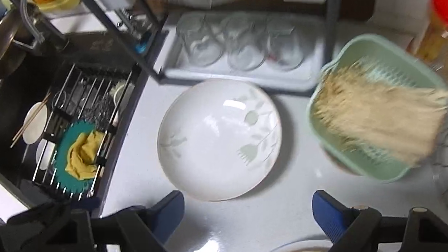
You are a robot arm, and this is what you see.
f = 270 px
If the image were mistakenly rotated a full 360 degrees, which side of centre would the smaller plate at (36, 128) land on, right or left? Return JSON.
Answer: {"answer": "left"}
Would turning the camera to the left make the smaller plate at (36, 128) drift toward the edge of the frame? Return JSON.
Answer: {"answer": "no"}
